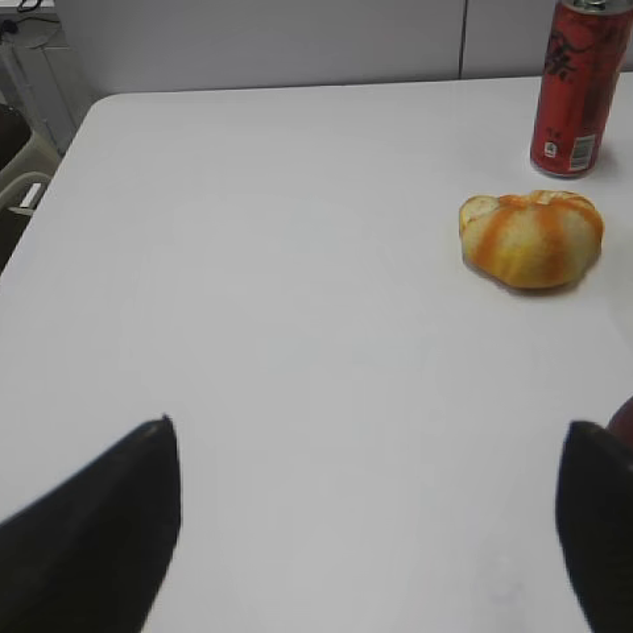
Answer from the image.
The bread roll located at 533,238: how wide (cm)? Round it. 10
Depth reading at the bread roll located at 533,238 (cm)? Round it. 45
